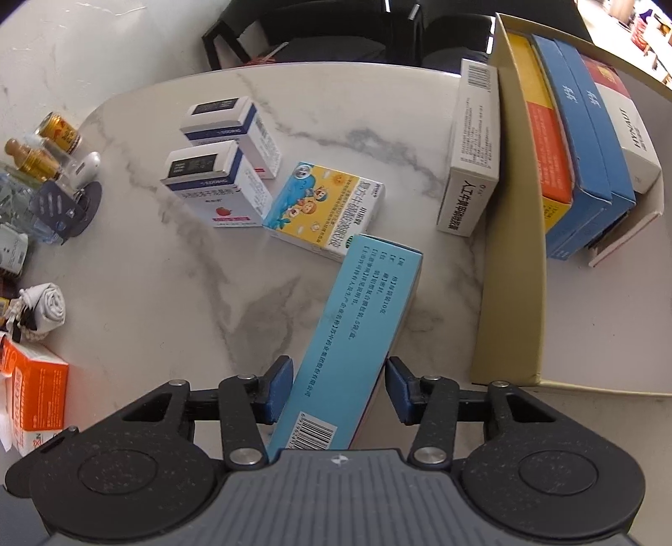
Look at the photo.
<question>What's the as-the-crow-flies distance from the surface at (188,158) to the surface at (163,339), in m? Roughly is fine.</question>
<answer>About 0.16 m.</answer>
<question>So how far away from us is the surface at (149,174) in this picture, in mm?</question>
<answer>About 310 mm.</answer>
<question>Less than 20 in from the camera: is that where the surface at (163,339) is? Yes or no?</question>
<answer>Yes.</answer>
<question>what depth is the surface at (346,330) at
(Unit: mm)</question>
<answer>About 136 mm.</answer>
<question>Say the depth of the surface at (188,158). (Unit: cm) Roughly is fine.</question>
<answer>About 19 cm.</answer>
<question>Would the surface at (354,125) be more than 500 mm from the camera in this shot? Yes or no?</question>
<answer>No.</answer>
